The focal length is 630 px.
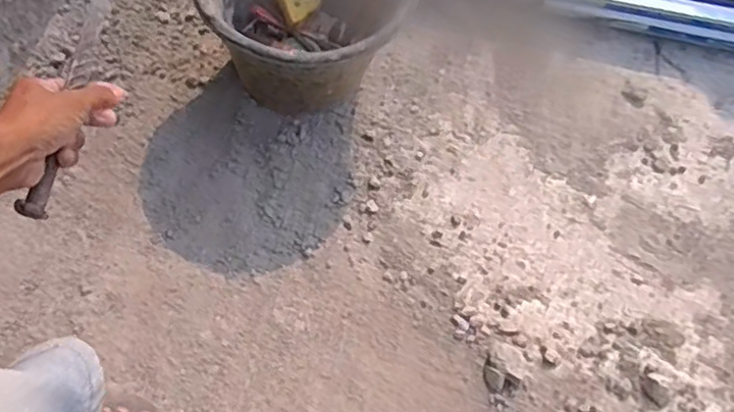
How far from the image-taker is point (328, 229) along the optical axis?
858 millimetres

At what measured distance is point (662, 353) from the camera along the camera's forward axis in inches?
32.79

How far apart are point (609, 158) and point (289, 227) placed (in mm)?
478

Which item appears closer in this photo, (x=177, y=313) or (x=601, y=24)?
(x=177, y=313)

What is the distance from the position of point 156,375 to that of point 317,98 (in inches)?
16.16

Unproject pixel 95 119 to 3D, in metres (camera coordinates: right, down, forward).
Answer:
(-0.254, -0.080, 0.563)

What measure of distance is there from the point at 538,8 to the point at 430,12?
165 millimetres

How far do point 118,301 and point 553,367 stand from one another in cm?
54.2

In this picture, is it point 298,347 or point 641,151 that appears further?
point 641,151

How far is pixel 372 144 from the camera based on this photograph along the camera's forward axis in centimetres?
92.3

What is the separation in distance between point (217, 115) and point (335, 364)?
0.390 metres

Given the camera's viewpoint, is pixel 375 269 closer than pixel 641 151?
Yes

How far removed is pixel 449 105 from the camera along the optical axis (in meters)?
0.968

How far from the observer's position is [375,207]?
0.883m

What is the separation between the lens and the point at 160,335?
2.540 ft

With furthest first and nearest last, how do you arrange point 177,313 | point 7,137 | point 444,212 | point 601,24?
point 601,24
point 444,212
point 177,313
point 7,137

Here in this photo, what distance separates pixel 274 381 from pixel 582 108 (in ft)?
1.987

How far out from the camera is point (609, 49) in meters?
1.018

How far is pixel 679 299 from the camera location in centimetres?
87.5

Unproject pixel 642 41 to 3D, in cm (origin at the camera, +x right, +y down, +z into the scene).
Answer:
(43.1, -26.2, 102.2)

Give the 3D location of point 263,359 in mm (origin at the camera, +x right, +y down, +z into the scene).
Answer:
(-128, 184, 778)

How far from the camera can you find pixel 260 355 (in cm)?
77.9

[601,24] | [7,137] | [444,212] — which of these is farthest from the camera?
[601,24]
